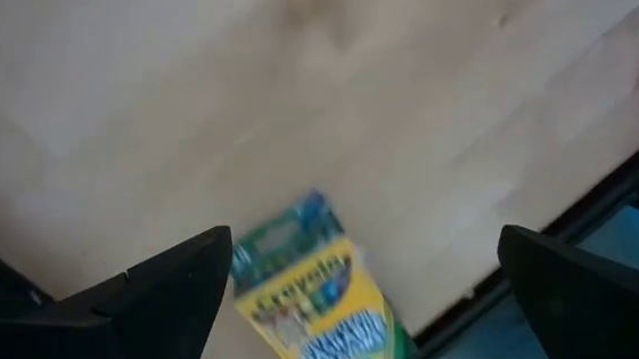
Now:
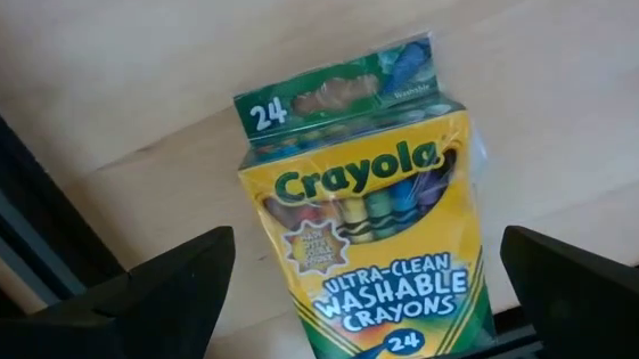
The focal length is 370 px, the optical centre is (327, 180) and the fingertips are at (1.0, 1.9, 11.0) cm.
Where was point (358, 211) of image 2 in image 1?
[308, 305]
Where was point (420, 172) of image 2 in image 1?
[334, 274]
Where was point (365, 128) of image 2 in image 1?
[297, 257]
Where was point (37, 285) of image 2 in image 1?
out of view
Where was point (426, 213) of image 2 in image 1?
[345, 292]
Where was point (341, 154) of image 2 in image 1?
[287, 276]
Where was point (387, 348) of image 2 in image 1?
out of view
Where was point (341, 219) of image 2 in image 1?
[299, 312]
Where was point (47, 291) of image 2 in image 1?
out of view
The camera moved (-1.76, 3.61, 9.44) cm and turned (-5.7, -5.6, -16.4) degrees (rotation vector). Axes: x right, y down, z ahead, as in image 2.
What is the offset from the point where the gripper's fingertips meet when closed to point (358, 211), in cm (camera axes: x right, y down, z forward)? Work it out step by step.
In image 1: (308, 305)
Lens distortion: small
Without the rotation = (308, 305) rotated by (5.7, 5.6, 16.4) degrees = (315, 260)
Disparity in y = 260 - 211 = 49 px
Pixels from centre = 260 - 180 = 80 px
Depth = (focal length * move down - pixels from centre * move ahead) / disparity = (370 * 3.61 - 80 * 9.44) / 49 = (1335.7 - 755.2) / 49 = 580.5 / 49 = 11.8 cm
Right of the camera = (x - centre x) * depth / focal length = (358 - 327) * 11.8 / 370 = 1.0 cm
Down from the camera = (y - centre y) * depth / focal length = (211 - 180) * 11.8 / 370 = 1.0 cm
From the fingertips = (right, down, depth) - fingertips = (1.0, 1.0, 11.8) - (1.0, 1.9, 11.0) = (0.0, -0.9, 0.8) cm
Would closing now pinch that exact spot? maybe
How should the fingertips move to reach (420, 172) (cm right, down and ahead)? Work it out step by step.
In image 1: (334, 274)
Lens distortion: small
Without the rotation = (334, 274) rotated by (5.7, 5.6, 16.4) degrees = (348, 240)
Disparity in x = 348 - 420 = -72 px
Pixels from centre = 348 - 327 = 21 px
Depth = (focal length * move right - pixels from centre * move ahead) / disparity = (370 * (-1.76) - 21 * 9.44) / (-72) = (-651.2 - 198.24) / (-72) = -849.44 / (-72) = 11.8 cm
Right of the camera = (x - centre x) * depth / focal length = (420 - 327) * 11.8 / 370 = 3.0 cm
Down from the camera = (y - centre y) * depth / focal length = (172 - 180) * 11.8 / 370 = -0.3 cm
From the fingertips = (right, down, depth) - fingertips = (3.0, -0.3, 11.8) - (1.0, 1.9, 11.0) = (2.0, -2.2, 0.8) cm
Would closing now pinch that exact spot? no
